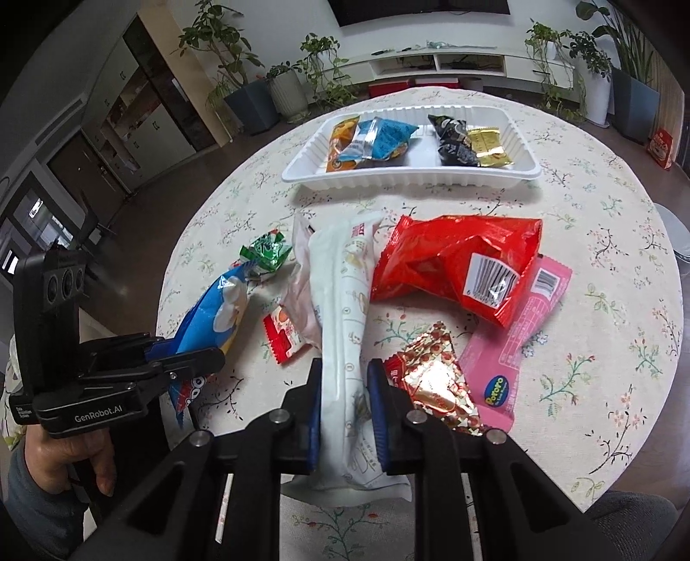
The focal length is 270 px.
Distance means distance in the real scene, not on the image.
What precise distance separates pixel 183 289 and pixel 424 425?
0.29 meters

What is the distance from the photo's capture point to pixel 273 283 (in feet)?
0.73

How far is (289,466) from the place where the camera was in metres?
0.06

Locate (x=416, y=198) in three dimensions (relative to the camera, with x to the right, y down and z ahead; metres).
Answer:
(0.067, -0.095, 0.231)

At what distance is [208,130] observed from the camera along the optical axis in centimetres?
221.5

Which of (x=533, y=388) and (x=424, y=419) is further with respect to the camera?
(x=533, y=388)

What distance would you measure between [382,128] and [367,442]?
0.982ft

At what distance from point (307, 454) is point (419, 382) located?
0.08 meters

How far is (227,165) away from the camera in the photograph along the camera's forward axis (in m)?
1.90

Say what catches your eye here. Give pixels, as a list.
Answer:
- table (603,259)

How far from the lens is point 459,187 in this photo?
8.84 inches

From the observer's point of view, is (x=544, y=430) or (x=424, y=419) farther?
(x=544, y=430)

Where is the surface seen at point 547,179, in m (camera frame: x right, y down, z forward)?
(0.213, -0.126, 0.198)

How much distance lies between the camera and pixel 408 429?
0.242 feet

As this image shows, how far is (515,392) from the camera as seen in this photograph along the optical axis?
0.11m

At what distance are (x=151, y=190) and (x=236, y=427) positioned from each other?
4018 mm

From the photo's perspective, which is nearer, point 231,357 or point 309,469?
point 309,469

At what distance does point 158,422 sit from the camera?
17.6 centimetres
